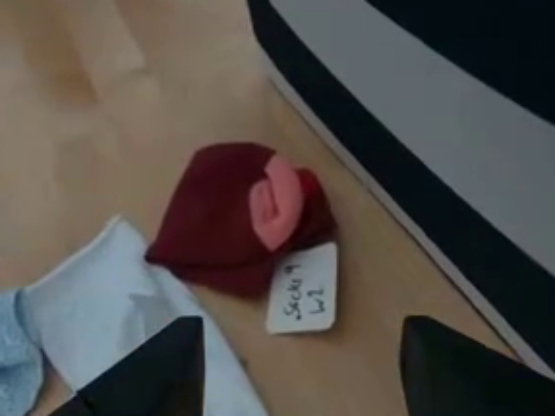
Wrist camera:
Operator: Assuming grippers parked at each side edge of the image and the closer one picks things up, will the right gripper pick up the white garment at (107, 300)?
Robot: no
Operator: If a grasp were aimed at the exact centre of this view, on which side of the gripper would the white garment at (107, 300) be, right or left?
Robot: left
